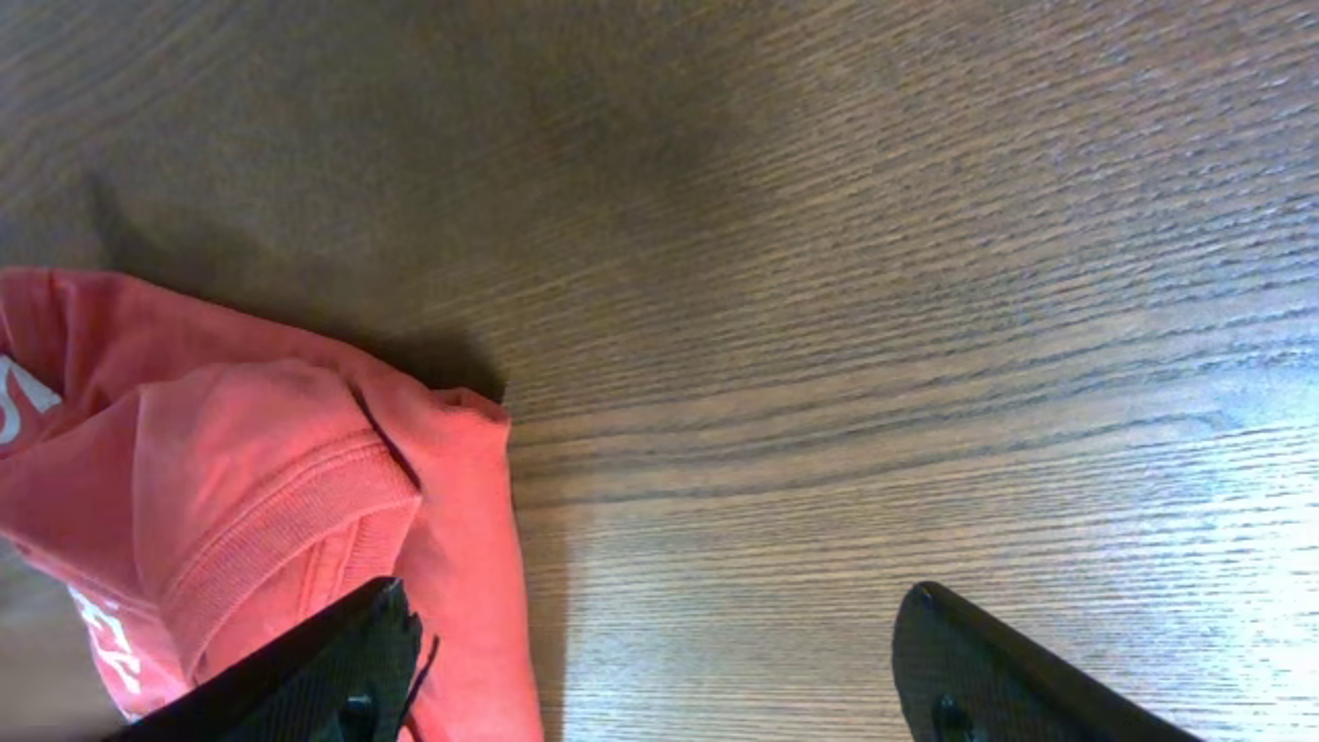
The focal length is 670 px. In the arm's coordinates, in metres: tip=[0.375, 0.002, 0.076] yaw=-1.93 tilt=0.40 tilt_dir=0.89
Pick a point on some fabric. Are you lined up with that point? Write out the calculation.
Fabric: pixel (240, 473)
Spot straight below the gripper: (780, 415)
Gap right in the image ~ -0.133 m
Gap up in the image ~ -0.019 m
Image right, in the arm's axes = (cos(yaw), sin(yaw)) = (cos(-1.93), sin(-1.93)) = (-0.352, -0.936)
Image up, in the arm's axes = (-sin(yaw), cos(yaw)) = (0.936, -0.352)
Move = gap right * image right + gap up * image up = -0.133 * (-0.352, -0.936) + (-0.019) * (0.936, -0.352) = (0.029, 0.131) m
New position = tip + move = (0.375, 0.002) + (0.029, 0.131) = (0.404, 0.133) m
Distance to move = sqrt(0.029**2 + 0.131**2) = 0.134 m
Lined up (within 0.02 m)? 0.134 >= 0.02, so no
